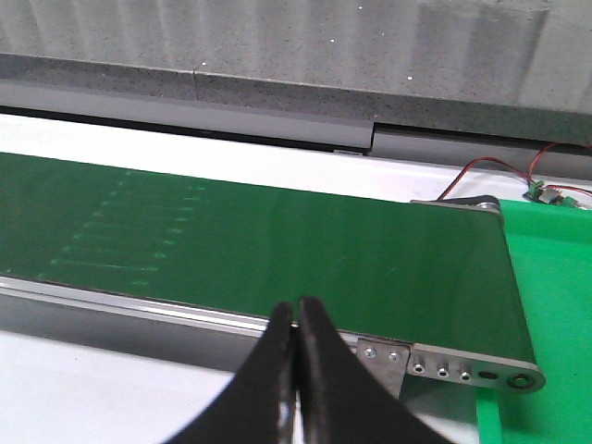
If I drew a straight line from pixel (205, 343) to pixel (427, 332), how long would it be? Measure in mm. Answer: Around 158 mm, point to point.
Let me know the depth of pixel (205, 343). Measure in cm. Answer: Pixel (205, 343) sits about 33.6 cm away.
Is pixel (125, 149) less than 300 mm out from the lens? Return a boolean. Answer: False
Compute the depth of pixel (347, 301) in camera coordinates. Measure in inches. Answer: The camera is 12.6 in from pixel (347, 301).
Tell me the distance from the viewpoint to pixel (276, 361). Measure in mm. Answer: Maybe 83 mm.
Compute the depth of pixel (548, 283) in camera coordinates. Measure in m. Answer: That's 0.424 m.
